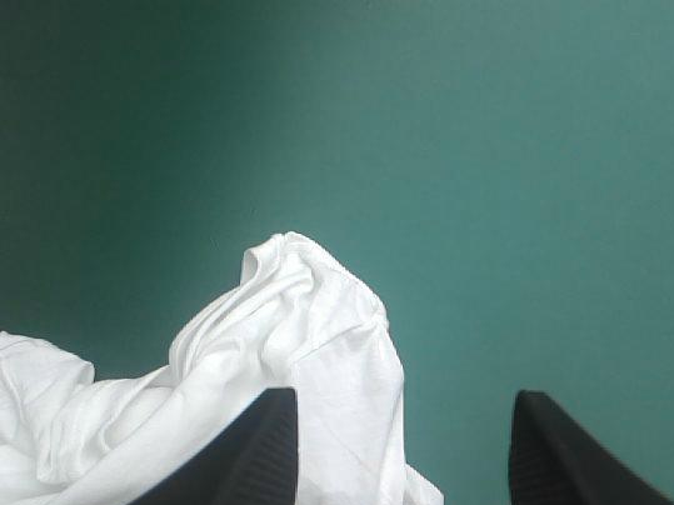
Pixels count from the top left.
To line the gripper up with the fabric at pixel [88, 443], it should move 19.2 centimetres to the left and 16.0 centimetres down.
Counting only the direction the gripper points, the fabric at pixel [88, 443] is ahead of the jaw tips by 21.6 centimetres.
